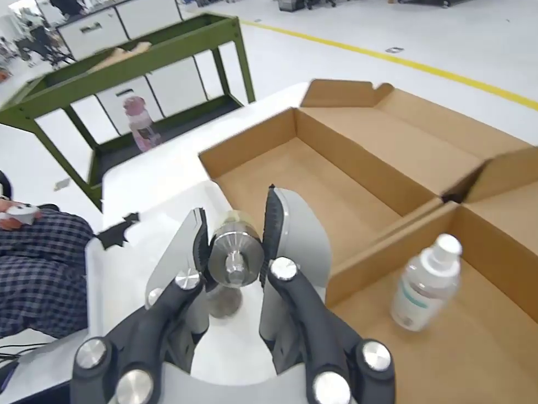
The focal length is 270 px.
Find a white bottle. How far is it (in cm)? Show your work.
Location: (424, 283)
Endpoints: (407, 264), (449, 301)
Size in pixels = √((449 − 407)² + (301 − 264)²) = 56 px
Real size ≈ 4.3 cm
Depth = focal length × real size / size in pixels = 270 × 4.3 / 56 = 20.7 cm
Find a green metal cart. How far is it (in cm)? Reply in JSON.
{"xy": [133, 74], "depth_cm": 72.0}
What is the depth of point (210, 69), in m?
2.821
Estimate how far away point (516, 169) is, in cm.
28.4
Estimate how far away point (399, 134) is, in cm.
45.3
